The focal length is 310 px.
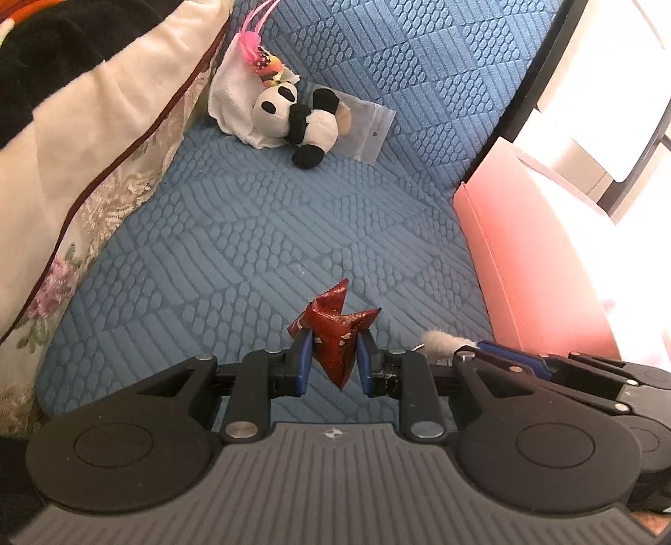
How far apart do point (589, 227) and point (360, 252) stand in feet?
1.57

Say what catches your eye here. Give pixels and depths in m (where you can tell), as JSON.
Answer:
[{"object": "blue textured cover", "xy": [235, 234], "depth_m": 0.255}, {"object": "clear zip bag", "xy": [369, 125]}, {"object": "panda plush", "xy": [300, 122], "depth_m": 0.323}, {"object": "crumpled red foil packet", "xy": [335, 330], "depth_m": 0.150}, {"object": "white cloth", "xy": [235, 105], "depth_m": 0.312}]

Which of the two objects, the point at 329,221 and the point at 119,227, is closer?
the point at 119,227

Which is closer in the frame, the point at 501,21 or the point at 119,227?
the point at 119,227

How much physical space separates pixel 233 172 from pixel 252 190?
32 mm

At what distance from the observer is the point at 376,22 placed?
0.898 ft

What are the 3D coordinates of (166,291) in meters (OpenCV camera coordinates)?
(-0.122, 0.020, 0.202)

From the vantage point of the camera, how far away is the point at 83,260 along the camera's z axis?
0.570 ft

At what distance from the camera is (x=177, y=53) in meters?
0.20

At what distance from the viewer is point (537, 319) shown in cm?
24.2

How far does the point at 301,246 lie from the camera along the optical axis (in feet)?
0.90

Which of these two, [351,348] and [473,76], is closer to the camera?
[351,348]

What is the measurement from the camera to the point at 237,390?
7.6 cm

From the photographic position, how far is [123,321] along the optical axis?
175 millimetres

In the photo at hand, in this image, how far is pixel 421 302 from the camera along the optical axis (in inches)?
11.17

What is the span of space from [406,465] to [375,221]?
29.5cm

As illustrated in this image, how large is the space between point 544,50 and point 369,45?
0.744 feet

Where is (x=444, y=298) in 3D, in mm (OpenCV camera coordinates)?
(106, 34, 299)
